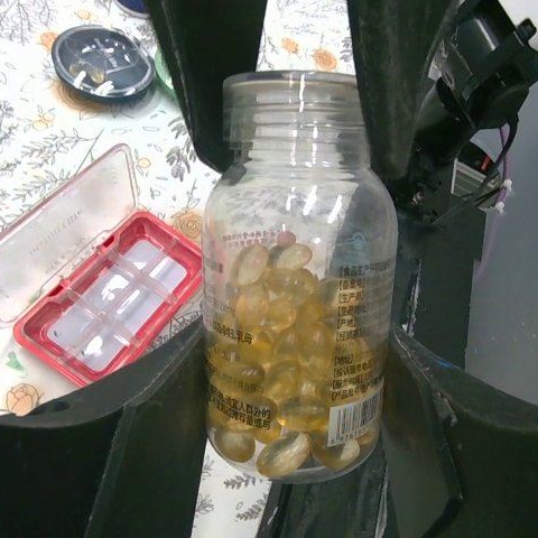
the bottle est. width:
4.6 centimeters
the bottle overall length:
9.4 centimeters
depth at the pink-red compartment box:
27.6 centimeters
viewer distance to the bottle:
9.6 centimeters
